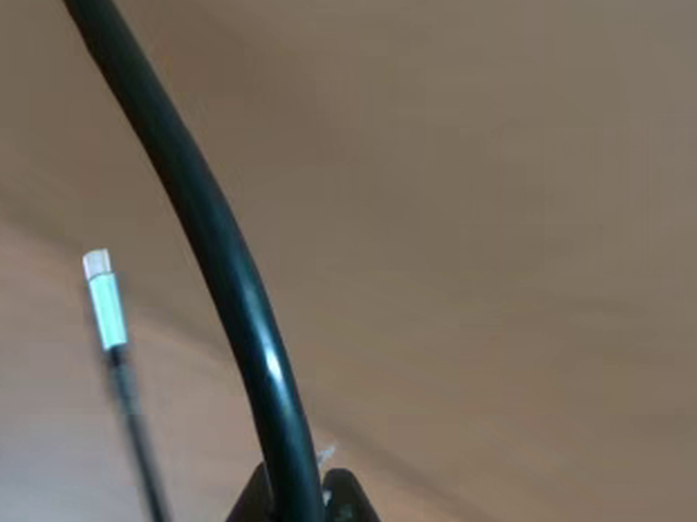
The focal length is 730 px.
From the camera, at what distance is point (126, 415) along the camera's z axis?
0.42m

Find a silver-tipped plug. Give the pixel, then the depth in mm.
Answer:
[104,299], 442 mm

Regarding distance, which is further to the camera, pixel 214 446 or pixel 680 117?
pixel 214 446

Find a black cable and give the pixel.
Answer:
(187, 178)

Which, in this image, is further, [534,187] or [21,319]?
[21,319]

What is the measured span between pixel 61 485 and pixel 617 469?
33.8 centimetres

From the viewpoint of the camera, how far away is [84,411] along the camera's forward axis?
0.41 metres

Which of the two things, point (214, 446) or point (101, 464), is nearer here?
point (101, 464)

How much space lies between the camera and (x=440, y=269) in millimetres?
378

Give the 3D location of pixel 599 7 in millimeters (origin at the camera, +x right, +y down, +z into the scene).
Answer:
(88, -89, 256)

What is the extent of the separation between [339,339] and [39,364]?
17.4 centimetres

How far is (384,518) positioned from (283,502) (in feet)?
1.51

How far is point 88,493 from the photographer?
15.54 inches

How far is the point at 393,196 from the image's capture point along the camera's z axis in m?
0.35

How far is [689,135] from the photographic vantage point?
0.936 ft

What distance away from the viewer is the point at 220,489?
1.457 feet

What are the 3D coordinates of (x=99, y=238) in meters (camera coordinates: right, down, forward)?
(-0.150, -0.014, 0.433)

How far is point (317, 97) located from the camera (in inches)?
12.37
